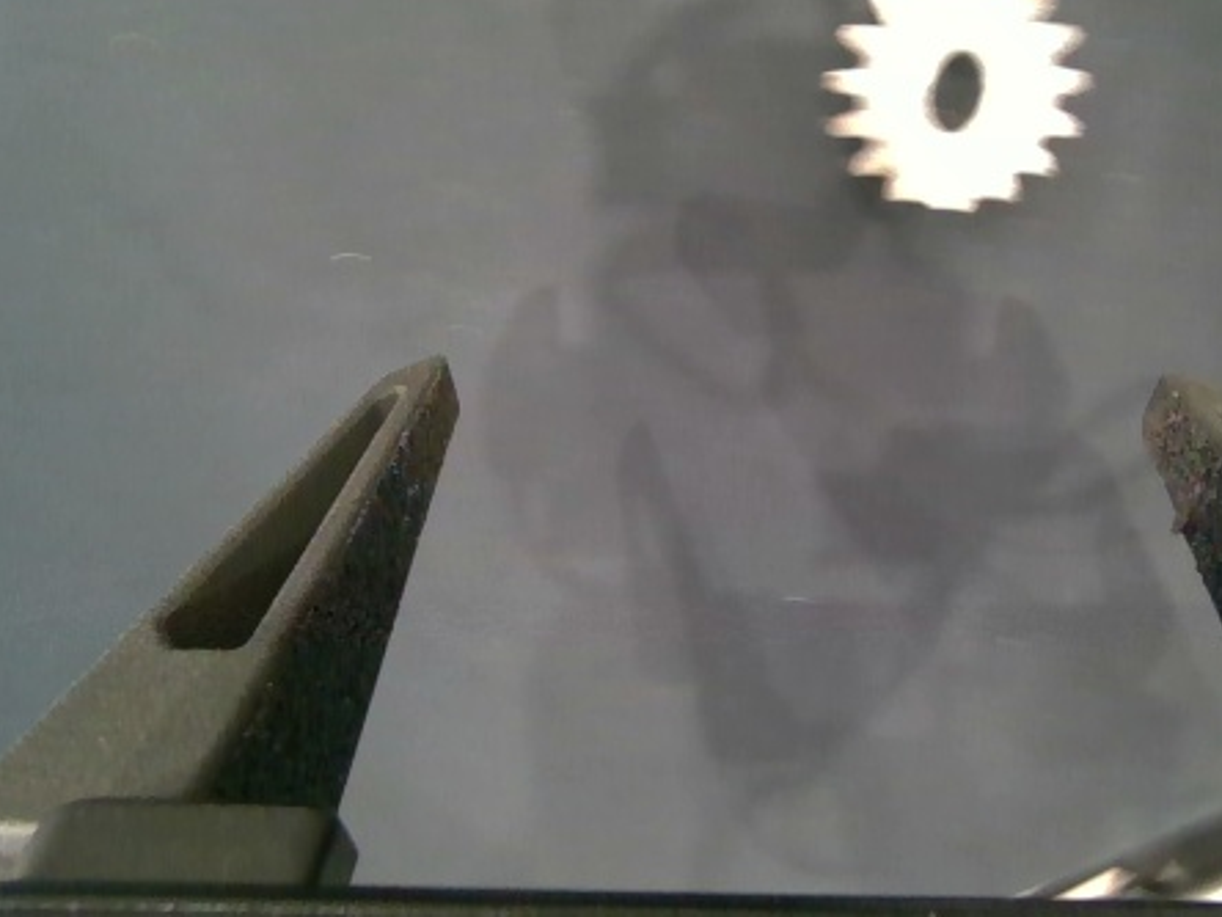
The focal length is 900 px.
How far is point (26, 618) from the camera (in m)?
0.224
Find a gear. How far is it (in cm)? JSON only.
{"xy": [967, 12], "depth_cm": 15.8}
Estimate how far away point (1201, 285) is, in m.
0.200
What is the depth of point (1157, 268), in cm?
19.9
